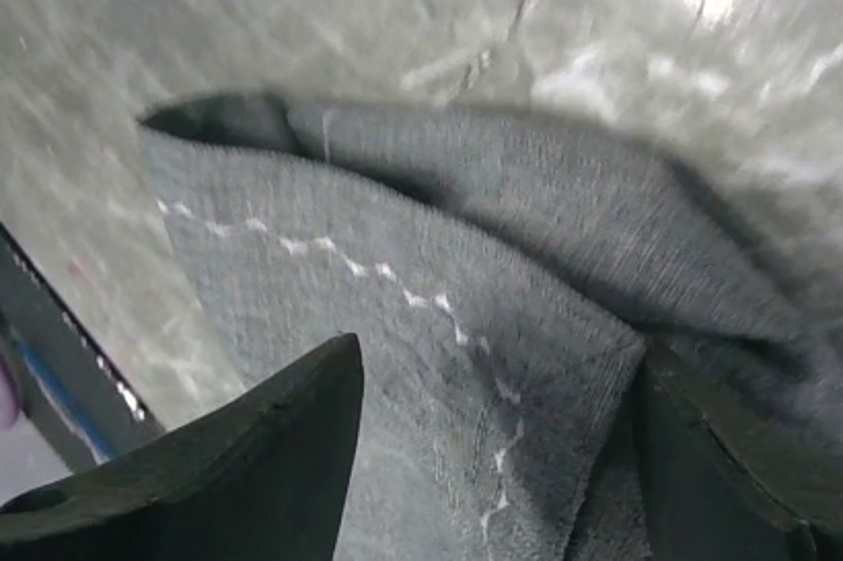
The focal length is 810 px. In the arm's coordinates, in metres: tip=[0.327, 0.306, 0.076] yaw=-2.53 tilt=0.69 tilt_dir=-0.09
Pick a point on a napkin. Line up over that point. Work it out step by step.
Napkin: pixel (383, 222)
Going straight down, the gripper lands at: (514, 341)
Offset right in the picture ≈ -0.047 m
Offset up in the picture ≈ 0.007 m
Picture right, in the arm's axes = (cos(yaw), sin(yaw)) = (cos(-2.53), sin(-2.53)) = (-0.819, -0.574)
Picture up, in the arm's axes = (-sin(yaw), cos(yaw)) = (0.574, -0.819)
Move = offset right × picture right + offset up × picture up = -0.047 × (-0.819, -0.574) + 0.007 × (0.574, -0.819) = (0.043, 0.021) m
Target = tip + move = (0.327, 0.306) + (0.043, 0.021) = (0.370, 0.327) m
Length of the move = √(0.043² + 0.021²) = 0.048 m
Lined up before the move (within 0.02 m)? 0.048 ≥ 0.02, so no
